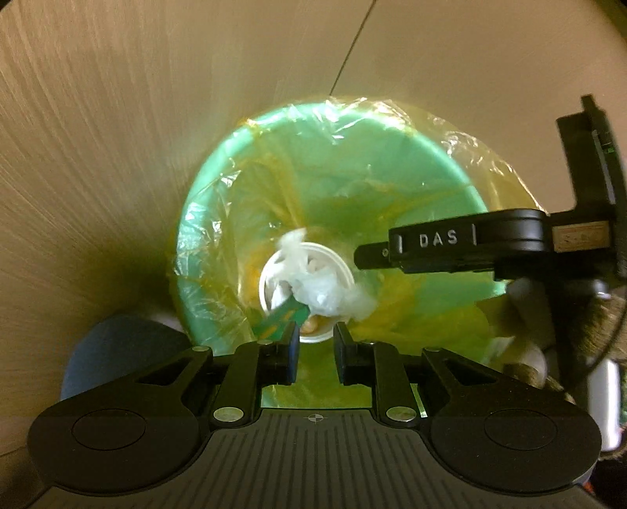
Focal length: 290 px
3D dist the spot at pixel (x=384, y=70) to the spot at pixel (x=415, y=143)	9 cm
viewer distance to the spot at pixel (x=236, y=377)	8 cm
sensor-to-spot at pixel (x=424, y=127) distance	28 cm
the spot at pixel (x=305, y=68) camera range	26 cm
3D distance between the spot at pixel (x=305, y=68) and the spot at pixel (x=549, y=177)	31 cm
